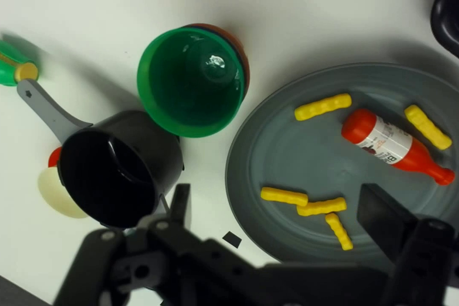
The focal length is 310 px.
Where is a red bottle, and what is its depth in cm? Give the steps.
Position in the image: (399, 146)
Edges: (346, 118), (453, 180)
Span in pixels = √((453 − 346)² + (180 − 118)²) = 124 px
Actual span ≈ 10.8 cm
Distance = focal length × actual span ÷ span in pixels = 310 × 10.8 ÷ 124 = 27.0 cm
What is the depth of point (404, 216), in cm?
12.5
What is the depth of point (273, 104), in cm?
30.5
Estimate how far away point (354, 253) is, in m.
0.357
